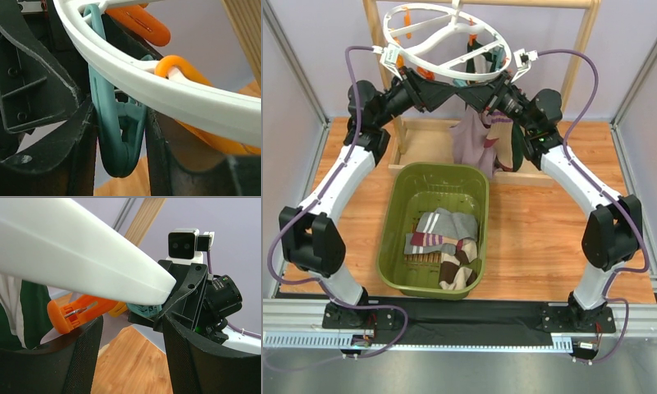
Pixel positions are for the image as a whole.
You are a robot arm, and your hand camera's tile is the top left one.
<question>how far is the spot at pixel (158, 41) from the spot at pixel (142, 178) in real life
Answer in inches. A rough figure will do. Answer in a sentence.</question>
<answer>The direct distance between the spot at pixel (142, 178) and the spot at pixel (158, 41) works out to 24 inches.</answer>
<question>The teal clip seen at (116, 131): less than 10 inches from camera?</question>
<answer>Yes</answer>
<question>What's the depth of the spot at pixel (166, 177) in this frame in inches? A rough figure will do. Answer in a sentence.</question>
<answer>The picture puts the spot at pixel (166, 177) at a depth of 3 inches.</answer>
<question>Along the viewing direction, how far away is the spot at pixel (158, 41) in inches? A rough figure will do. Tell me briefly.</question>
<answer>The spot at pixel (158, 41) sits 8 inches from the camera.</answer>
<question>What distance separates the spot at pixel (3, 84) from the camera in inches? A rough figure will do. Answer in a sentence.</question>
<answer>Measured from the camera, the spot at pixel (3, 84) is 8 inches away.</answer>
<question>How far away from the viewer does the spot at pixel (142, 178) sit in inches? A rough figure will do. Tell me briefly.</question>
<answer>The spot at pixel (142, 178) sits 30 inches from the camera.</answer>
